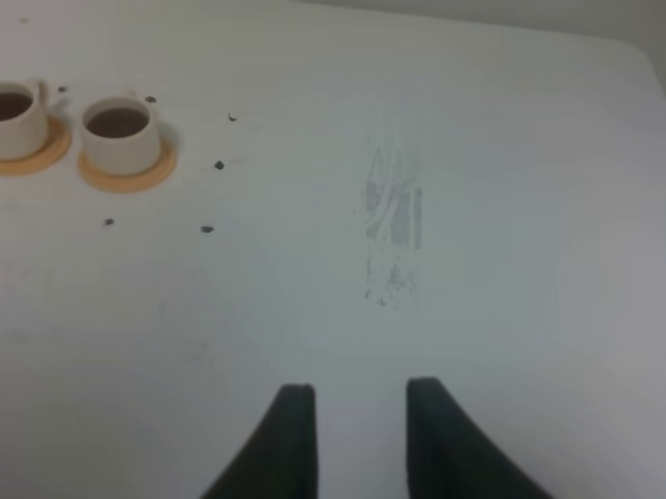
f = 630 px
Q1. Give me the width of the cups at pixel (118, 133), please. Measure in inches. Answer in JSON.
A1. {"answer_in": 2.1}

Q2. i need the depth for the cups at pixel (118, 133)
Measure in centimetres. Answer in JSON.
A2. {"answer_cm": 50.2}

